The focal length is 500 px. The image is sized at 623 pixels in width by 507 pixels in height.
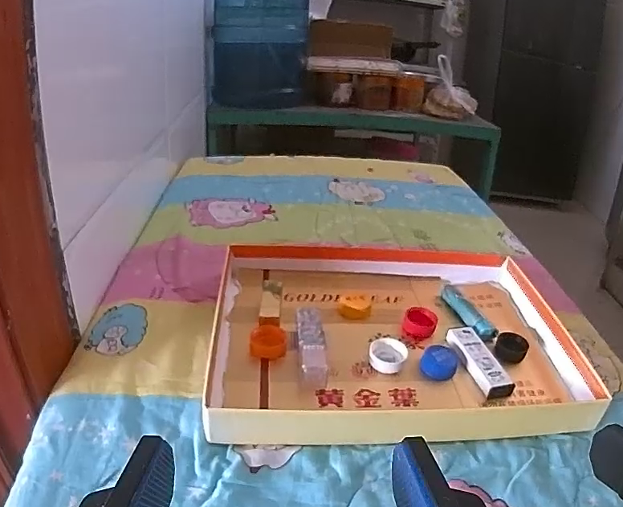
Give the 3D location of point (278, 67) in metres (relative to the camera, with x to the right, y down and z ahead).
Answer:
(-0.082, -0.508, 1.280)

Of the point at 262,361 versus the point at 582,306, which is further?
the point at 582,306

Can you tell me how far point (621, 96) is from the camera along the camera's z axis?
2.087 m

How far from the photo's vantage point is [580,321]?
471mm

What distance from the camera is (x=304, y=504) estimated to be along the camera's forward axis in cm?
26.6

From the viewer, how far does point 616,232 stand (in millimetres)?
1608

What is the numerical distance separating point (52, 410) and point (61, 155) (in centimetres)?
20.1

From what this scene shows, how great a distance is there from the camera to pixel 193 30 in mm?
975

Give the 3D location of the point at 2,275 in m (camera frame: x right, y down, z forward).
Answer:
(-0.206, 0.009, 0.285)

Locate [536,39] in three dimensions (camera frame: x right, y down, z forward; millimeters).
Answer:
(1063, -1038, 2029)

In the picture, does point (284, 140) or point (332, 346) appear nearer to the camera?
point (332, 346)

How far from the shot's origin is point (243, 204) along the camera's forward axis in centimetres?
68.0

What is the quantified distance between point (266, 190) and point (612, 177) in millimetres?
2187

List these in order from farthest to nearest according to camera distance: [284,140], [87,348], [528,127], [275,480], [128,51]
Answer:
1. [528,127]
2. [284,140]
3. [128,51]
4. [87,348]
5. [275,480]

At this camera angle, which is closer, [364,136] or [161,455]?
[161,455]

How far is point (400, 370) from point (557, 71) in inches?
90.23

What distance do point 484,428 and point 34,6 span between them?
0.436 metres

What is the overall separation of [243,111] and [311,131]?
801mm

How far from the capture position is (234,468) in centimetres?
28.4

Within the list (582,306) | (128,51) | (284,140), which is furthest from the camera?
(284,140)

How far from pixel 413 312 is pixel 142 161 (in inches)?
15.79

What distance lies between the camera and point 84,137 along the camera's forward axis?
41.1cm

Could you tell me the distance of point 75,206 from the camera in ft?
1.300
